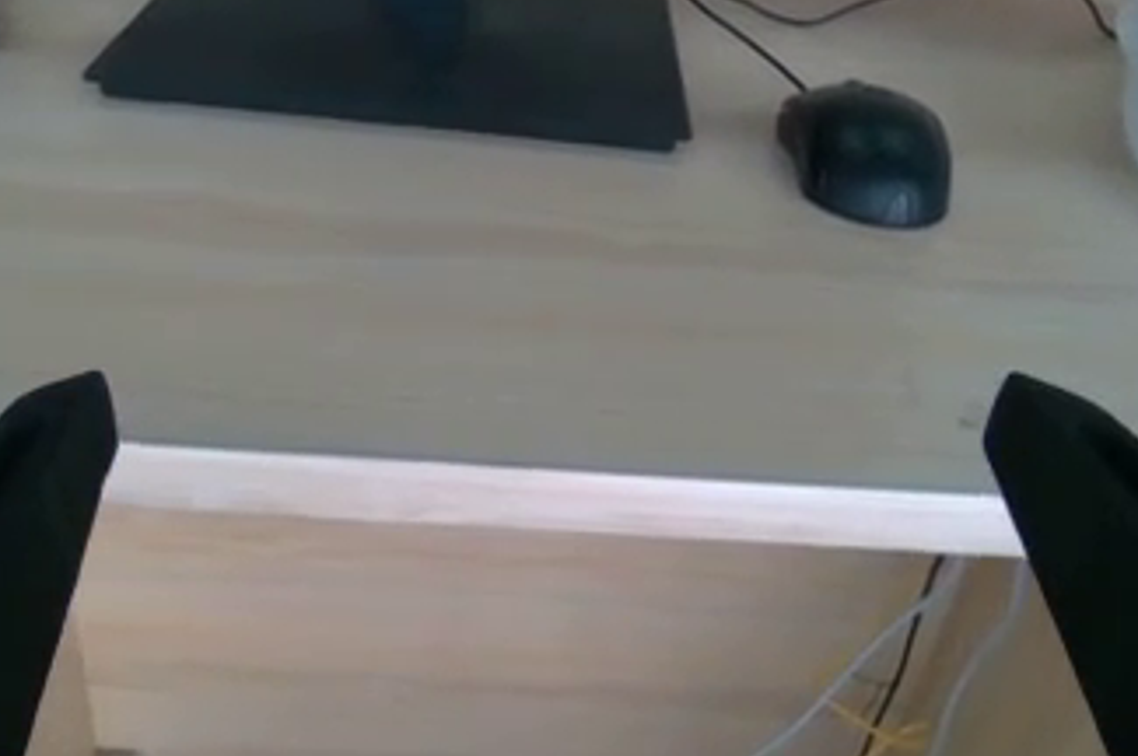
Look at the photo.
The estimated width of the mouse is 5.6 centimeters.
Measured in 3D, the distance from the mouse seen at (863, 134) to the monitor stand seen at (411, 36) is 18.5 centimeters.
Comparing the mouse and the monitor stand, the more distant object is the monitor stand.
